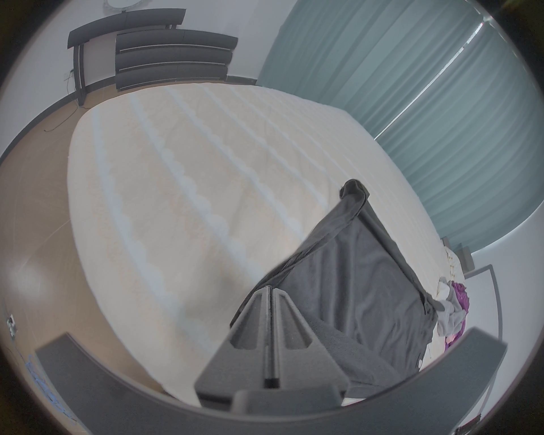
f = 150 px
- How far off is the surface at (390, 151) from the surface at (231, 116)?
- 151.9 centimetres
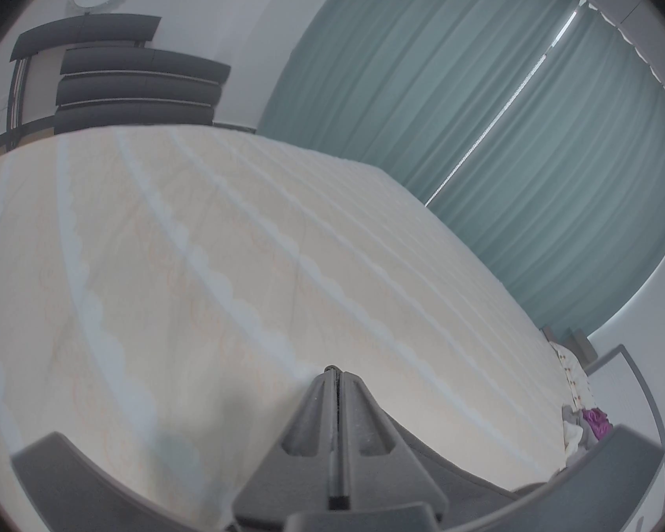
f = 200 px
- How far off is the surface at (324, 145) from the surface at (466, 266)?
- 144.1 centimetres
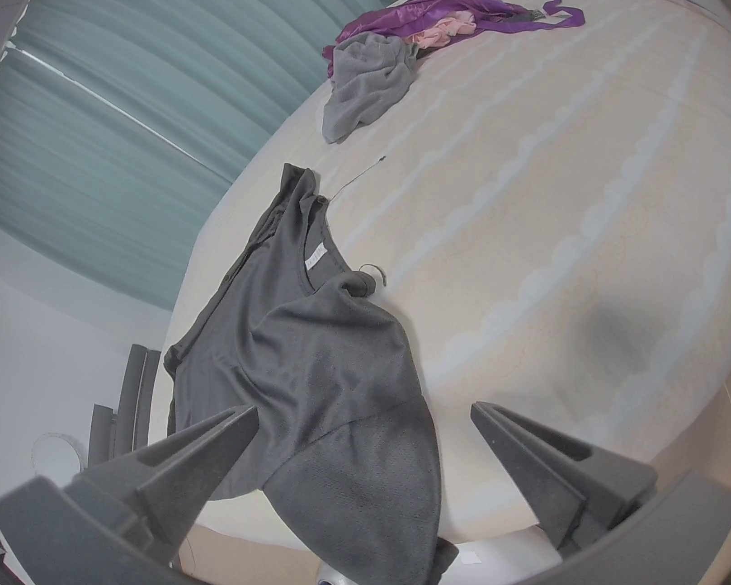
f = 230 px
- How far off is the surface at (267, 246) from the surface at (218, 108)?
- 142.8 centimetres
